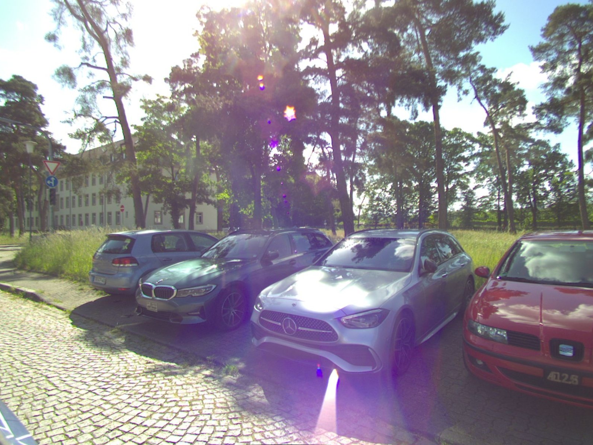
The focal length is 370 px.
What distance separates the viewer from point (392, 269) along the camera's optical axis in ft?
14.9

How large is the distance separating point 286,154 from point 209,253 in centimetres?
2086

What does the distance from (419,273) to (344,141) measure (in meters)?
8.32

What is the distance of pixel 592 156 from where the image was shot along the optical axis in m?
42.9

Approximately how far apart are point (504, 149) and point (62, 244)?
173ft

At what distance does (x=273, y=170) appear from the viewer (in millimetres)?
25308

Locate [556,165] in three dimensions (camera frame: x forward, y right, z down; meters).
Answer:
(44.91, 30.98, -6.62)

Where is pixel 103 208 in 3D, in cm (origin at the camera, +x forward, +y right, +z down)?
(6362, -3370, -239)

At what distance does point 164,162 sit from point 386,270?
30.8m

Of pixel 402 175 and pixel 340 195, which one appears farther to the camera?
pixel 402 175

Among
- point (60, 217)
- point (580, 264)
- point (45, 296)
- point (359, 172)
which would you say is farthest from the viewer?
point (60, 217)

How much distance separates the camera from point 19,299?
808 cm

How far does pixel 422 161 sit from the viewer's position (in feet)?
164

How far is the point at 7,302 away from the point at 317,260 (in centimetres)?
692

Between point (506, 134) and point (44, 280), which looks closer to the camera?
point (44, 280)

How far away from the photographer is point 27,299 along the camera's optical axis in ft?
26.6

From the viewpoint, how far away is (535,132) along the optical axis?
151 feet

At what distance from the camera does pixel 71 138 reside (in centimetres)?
2219

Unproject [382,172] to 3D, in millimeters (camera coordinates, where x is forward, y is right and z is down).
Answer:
(13738, 3179, -1788)

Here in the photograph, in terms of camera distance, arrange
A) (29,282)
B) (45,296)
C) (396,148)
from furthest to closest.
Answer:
(396,148) → (29,282) → (45,296)

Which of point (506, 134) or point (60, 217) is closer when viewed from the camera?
point (506, 134)

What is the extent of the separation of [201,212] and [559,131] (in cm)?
5348

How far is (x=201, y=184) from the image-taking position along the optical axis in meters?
35.2
